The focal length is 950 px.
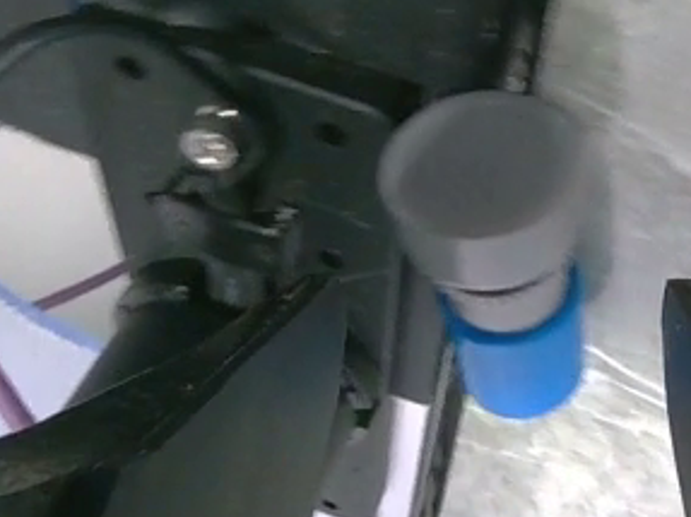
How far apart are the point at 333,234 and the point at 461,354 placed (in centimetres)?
4.1

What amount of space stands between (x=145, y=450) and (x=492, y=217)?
7.5 centimetres

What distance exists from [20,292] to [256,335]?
0.20 metres

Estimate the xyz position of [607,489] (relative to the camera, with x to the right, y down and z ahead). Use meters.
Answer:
(0.074, 0.066, 0.266)

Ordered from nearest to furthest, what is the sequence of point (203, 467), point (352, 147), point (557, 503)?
point (203, 467) < point (352, 147) < point (557, 503)

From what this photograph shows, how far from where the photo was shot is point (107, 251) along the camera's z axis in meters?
0.26

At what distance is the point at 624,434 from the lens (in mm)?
239

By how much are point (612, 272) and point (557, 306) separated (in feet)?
0.07

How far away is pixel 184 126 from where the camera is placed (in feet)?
0.66

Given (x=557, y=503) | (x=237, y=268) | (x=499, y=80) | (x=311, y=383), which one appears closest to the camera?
(x=311, y=383)

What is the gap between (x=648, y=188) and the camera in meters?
0.17

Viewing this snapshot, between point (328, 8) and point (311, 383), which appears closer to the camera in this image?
point (311, 383)

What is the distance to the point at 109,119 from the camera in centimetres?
20.7

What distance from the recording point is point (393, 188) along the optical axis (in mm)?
155

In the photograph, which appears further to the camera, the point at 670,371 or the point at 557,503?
the point at 557,503

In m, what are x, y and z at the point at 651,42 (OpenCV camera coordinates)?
(0.048, -0.034, 0.142)

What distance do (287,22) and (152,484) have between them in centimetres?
10.4

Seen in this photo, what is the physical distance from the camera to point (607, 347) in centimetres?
21.2

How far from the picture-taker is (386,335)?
0.759 feet

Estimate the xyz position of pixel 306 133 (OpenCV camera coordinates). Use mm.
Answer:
(-7, -24, 187)

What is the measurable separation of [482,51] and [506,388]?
0.224 ft

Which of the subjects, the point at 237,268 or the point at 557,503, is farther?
the point at 557,503

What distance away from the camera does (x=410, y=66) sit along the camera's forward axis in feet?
0.55
